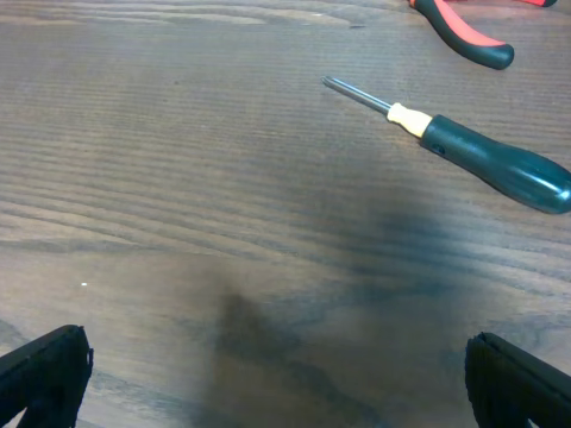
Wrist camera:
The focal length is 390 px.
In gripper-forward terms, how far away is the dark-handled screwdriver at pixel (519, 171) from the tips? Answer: 0.100m.
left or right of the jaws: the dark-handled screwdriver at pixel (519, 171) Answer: Right.
